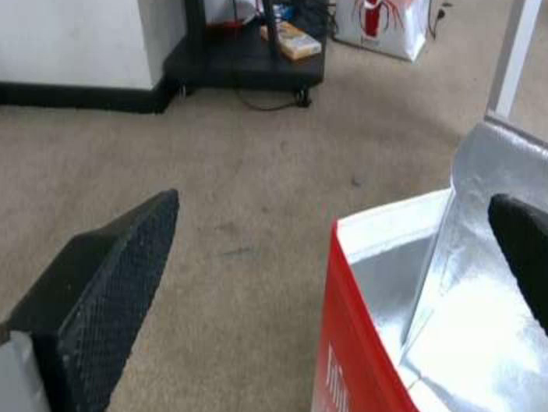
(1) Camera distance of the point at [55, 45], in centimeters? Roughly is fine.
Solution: 93cm
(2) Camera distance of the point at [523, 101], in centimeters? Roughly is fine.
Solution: 99cm
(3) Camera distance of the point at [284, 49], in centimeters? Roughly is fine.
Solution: 99cm
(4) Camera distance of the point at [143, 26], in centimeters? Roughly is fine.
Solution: 88cm
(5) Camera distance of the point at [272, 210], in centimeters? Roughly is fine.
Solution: 72cm
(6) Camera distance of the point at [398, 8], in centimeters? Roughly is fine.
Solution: 111cm
